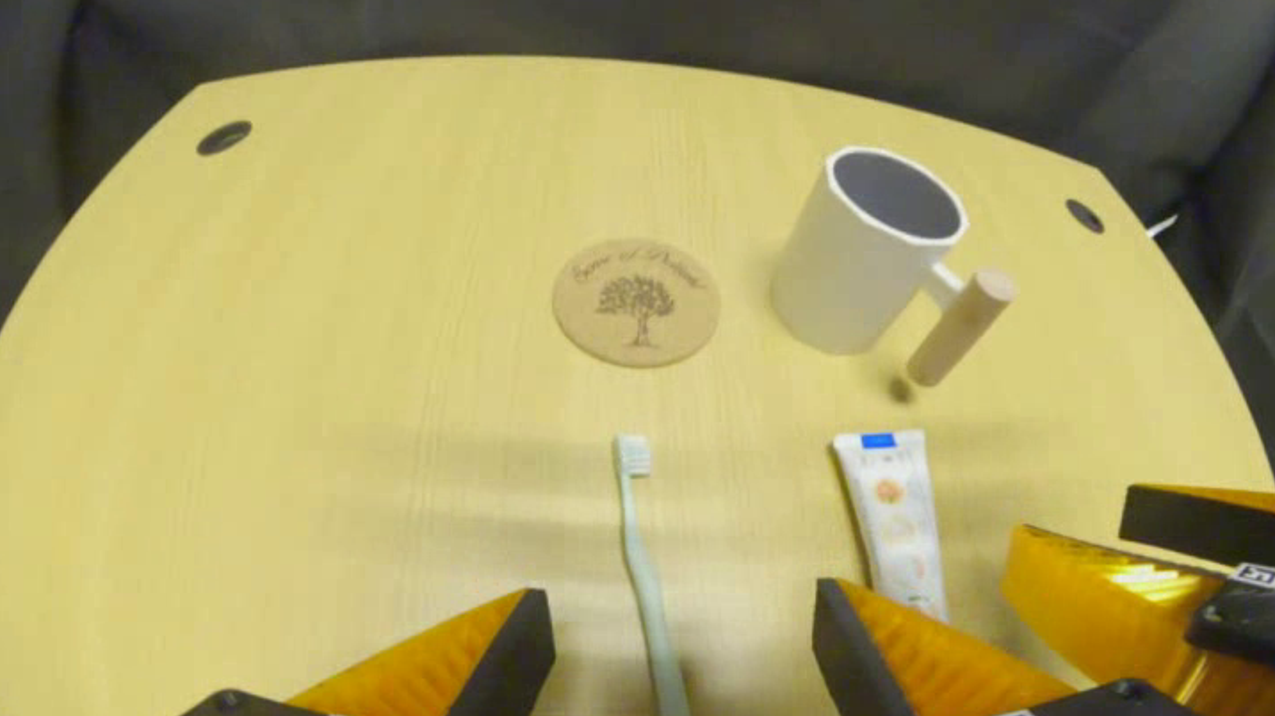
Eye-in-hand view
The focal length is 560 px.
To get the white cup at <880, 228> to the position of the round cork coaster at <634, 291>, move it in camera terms 0.120 metres left, 0.023 metres down and 0.086 metres forward.
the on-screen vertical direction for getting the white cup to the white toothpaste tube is down
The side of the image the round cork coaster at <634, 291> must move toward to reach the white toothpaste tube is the right.
